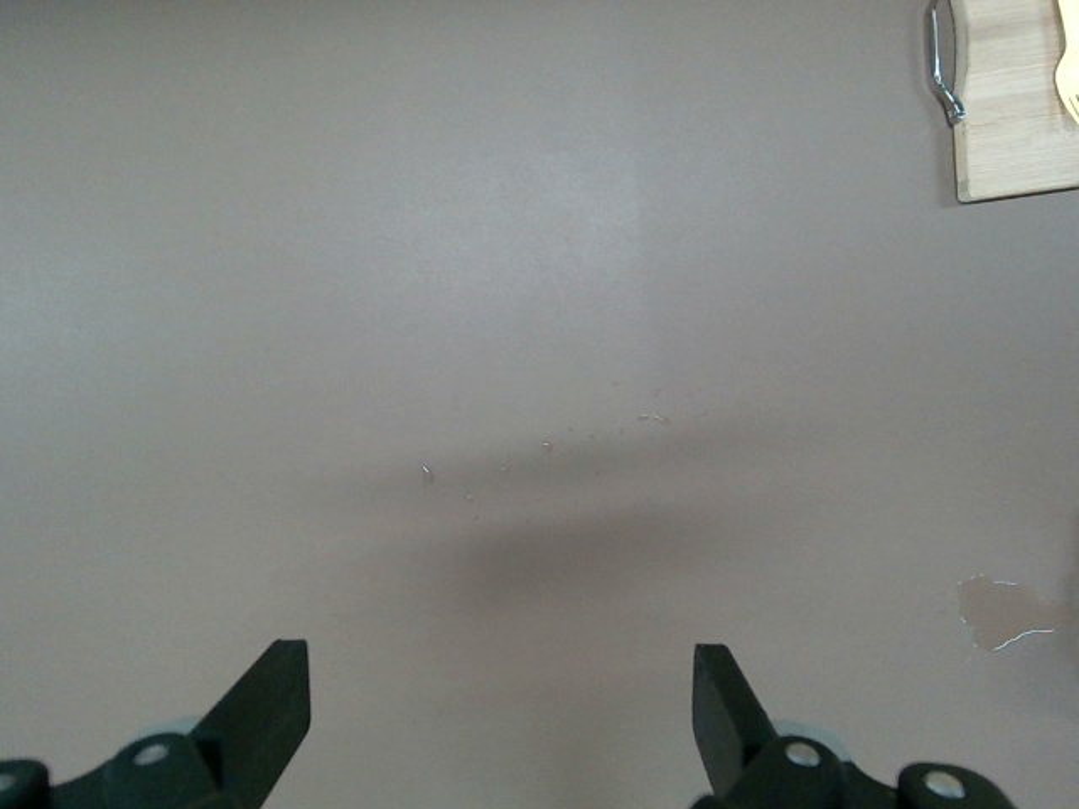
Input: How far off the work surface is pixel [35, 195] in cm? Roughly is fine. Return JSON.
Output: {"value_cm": 0}
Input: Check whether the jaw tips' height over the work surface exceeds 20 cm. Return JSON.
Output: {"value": true}
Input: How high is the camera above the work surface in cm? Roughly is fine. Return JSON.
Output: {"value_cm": 54}
